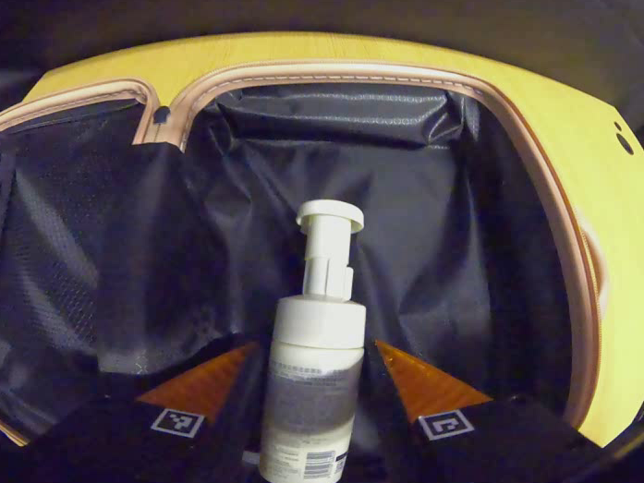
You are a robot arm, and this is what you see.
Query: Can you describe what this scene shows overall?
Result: A white bottle with a pump top is held between two orange gripper fingers with black-and-white square markers near them. Behind it is an open yellow case with a pinkish trim and a dark, shiny lining. A mesh section is visible on the left side of the case.
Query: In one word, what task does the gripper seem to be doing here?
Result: Packing
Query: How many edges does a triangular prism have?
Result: A triangular prism has nine edges.
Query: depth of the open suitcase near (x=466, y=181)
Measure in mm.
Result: Around 203 mm
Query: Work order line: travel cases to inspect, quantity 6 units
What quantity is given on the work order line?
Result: 6 units
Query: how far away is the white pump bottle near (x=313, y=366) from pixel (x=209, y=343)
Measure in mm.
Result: Around 64 mm
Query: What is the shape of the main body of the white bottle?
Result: Roughly cylindrical
